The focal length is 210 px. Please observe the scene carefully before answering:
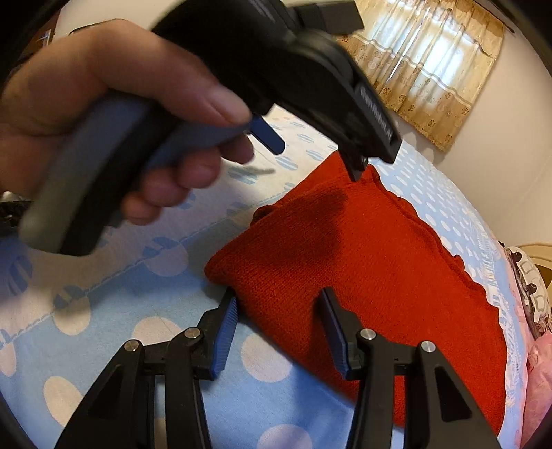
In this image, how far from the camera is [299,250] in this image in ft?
0.432

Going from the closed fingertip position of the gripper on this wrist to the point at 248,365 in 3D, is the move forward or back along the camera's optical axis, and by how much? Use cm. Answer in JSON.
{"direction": "back", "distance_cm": 4.0}

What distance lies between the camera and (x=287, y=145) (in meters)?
0.283

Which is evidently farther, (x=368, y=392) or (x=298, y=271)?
(x=298, y=271)

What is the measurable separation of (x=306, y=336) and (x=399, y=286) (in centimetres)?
10.5

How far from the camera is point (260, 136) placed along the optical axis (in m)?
0.189

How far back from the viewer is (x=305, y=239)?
13.8 cm

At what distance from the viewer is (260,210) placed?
0.146m

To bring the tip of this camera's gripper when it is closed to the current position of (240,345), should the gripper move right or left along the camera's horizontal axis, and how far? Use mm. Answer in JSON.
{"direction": "left", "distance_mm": 20}

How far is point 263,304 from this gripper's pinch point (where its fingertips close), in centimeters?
2.5

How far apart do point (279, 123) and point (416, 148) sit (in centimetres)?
191.5

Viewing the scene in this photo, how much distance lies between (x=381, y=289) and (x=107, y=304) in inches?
7.17

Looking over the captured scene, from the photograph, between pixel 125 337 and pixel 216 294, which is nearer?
pixel 125 337

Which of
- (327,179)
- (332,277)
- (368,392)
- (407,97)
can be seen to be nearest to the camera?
(368,392)

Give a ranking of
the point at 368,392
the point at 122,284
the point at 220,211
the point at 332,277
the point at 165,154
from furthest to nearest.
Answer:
1. the point at 220,211
2. the point at 332,277
3. the point at 122,284
4. the point at 165,154
5. the point at 368,392

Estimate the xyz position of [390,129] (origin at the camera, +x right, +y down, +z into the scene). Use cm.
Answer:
(5.6, -5.4, 8.5)

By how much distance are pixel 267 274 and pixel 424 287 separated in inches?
6.59

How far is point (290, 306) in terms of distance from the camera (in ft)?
0.362

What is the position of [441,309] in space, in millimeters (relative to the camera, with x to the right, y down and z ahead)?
(170, 75, 163)

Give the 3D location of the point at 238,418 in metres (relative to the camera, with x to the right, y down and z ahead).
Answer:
(-0.019, 0.085, 0.071)

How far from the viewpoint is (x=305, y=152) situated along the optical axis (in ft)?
0.951

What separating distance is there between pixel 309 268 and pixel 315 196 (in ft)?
0.204

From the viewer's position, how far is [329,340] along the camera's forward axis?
88 millimetres

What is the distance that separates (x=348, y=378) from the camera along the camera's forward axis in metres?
0.062

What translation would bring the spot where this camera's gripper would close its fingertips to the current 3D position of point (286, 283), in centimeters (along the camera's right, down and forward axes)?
(0.4, -1.1, -1.2)

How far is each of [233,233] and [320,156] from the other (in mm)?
214

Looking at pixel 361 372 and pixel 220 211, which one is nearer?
pixel 361 372
